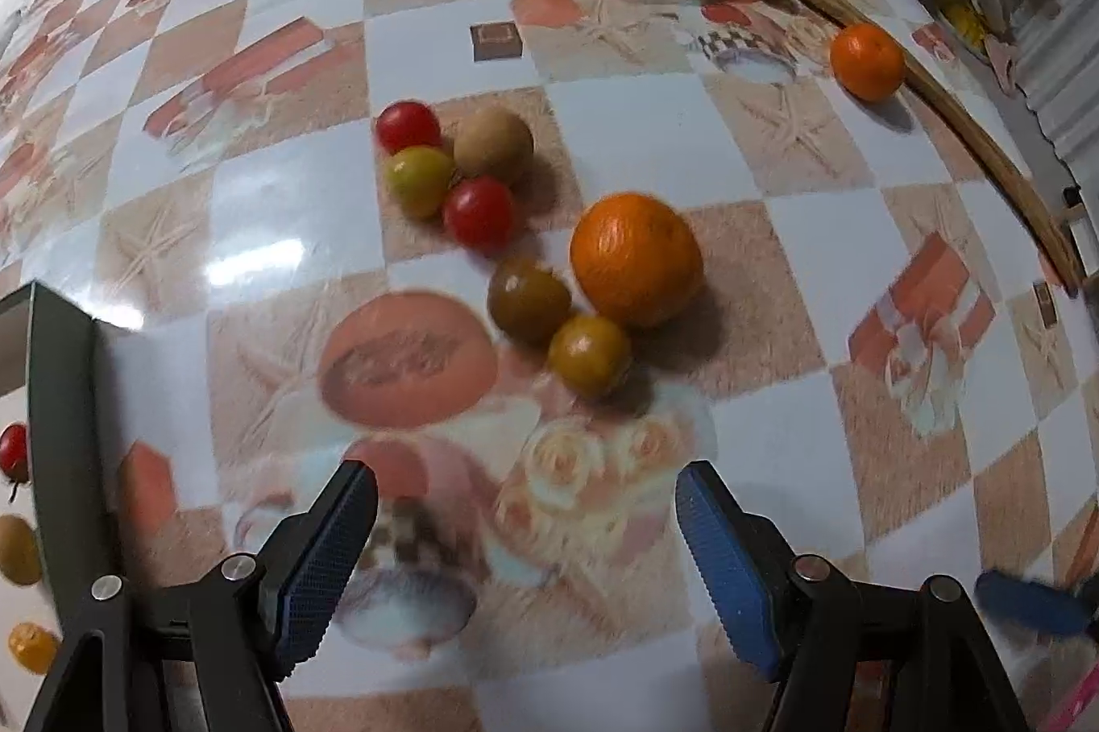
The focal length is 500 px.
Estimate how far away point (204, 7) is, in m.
0.19
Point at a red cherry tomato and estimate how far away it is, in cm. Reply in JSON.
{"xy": [478, 205], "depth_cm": 13.7}
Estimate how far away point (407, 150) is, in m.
0.14
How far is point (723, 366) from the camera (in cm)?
14.3
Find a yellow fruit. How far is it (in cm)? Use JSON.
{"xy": [590, 350], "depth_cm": 12.6}
